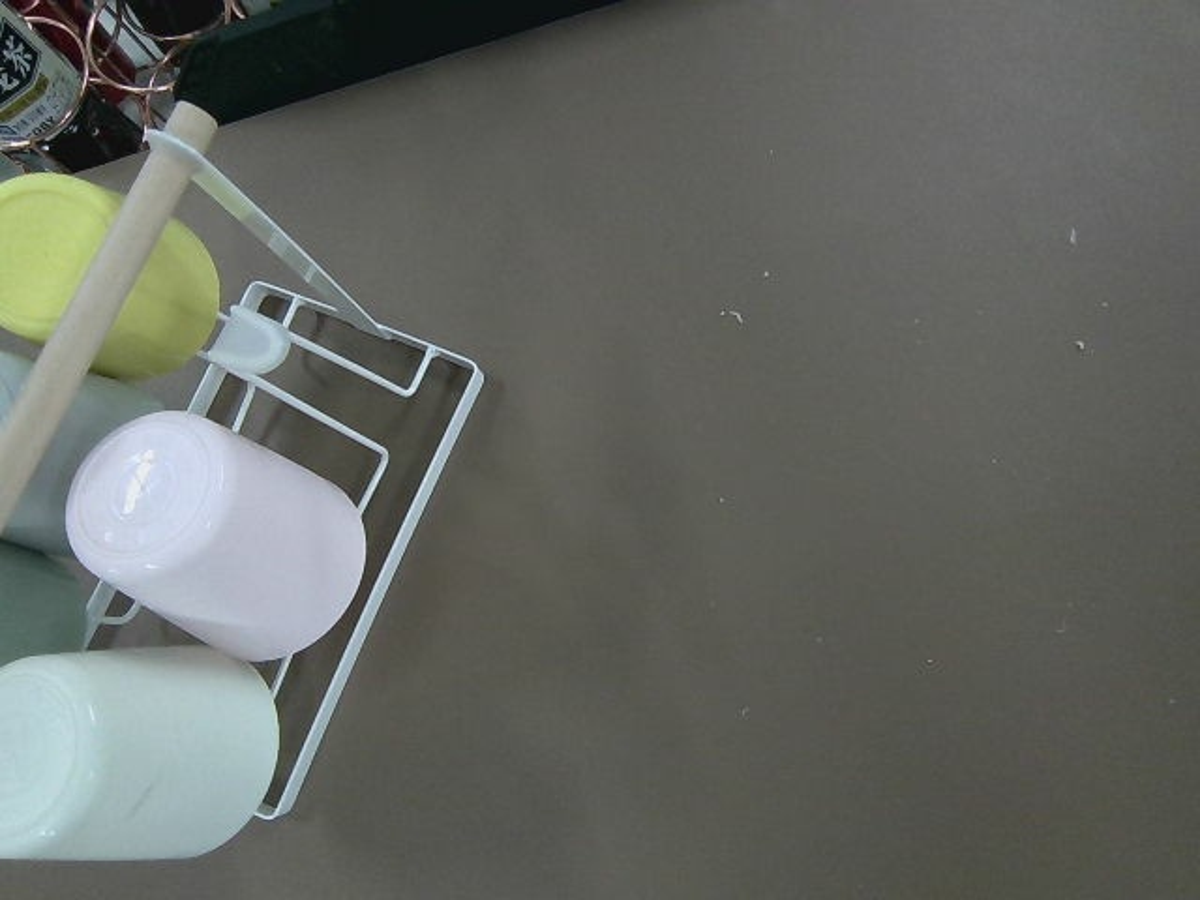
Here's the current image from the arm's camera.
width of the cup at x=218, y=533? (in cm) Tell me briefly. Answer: The span of the cup at x=218, y=533 from edge to edge is 6.3 cm.
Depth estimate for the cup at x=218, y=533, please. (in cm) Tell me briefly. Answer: The cup at x=218, y=533 lies at roughly 26.9 cm from the camera.
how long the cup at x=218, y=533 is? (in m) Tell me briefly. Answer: At full length, the cup at x=218, y=533 measures close to 0.100 m.
